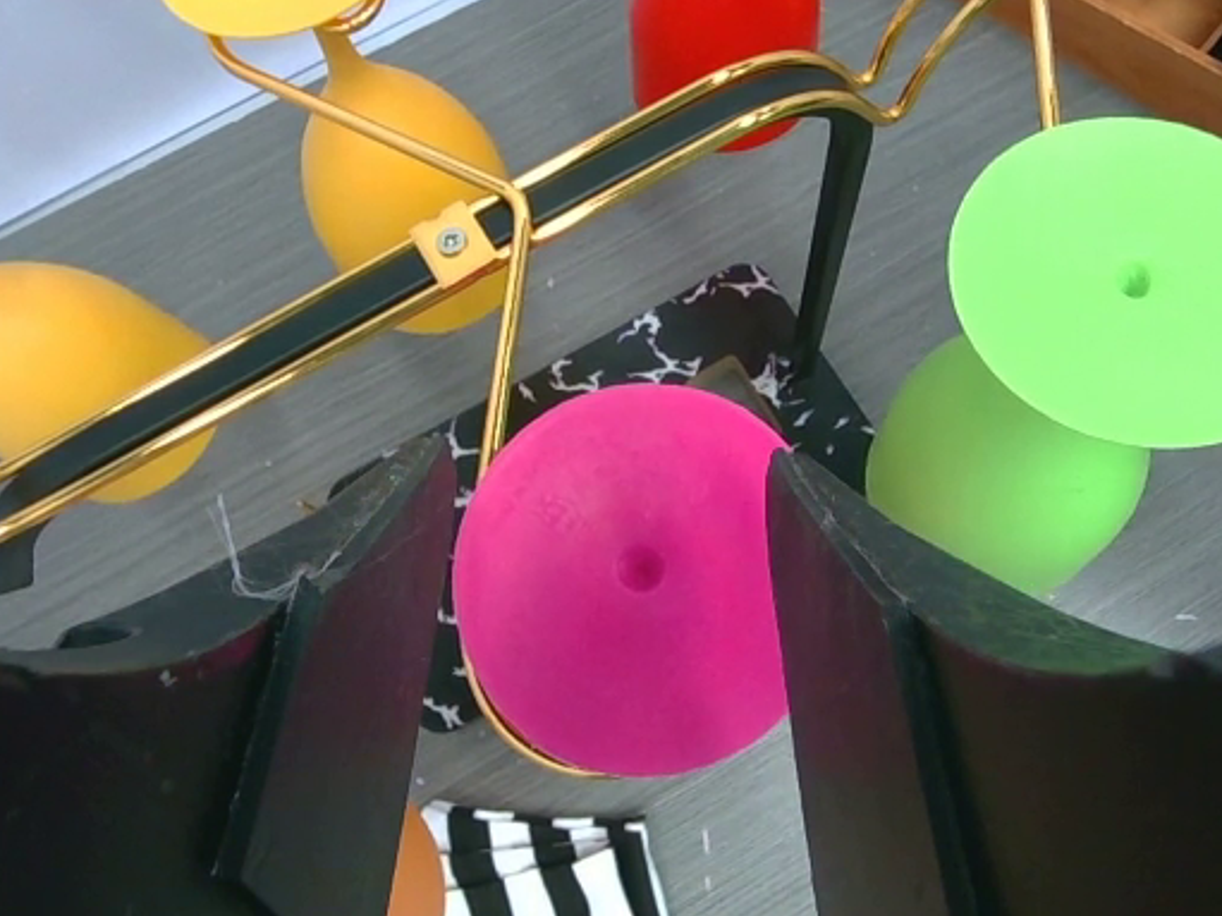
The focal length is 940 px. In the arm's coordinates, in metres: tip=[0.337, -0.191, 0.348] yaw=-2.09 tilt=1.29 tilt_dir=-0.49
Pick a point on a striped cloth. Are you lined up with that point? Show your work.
Striped cloth: pixel (515, 871)
Going straight down, the gripper lands at: (629, 521)
Error right in the picture ≈ -0.078 m
Error up in the picture ≈ -0.092 m
Picture right, in the arm's axes = (cos(yaw), sin(yaw)) = (cos(-2.09), sin(-2.09)) = (-0.496, -0.868)
Picture up, in the arm's axes = (-sin(yaw), cos(yaw)) = (0.868, -0.496)
Move = error right · picture right + error up · picture up = -0.078 · (-0.496, -0.868) + (-0.092) · (0.868, -0.496) = (-0.041, 0.113) m
Goal = tip + move = (0.337, -0.191) + (-0.041, 0.113) = (0.296, -0.078) m
Distance to move = √((-0.041)² + 0.113²) = 0.120 m
Lined up (within 0.02 m)? 0.120 ≥ 0.02, so no
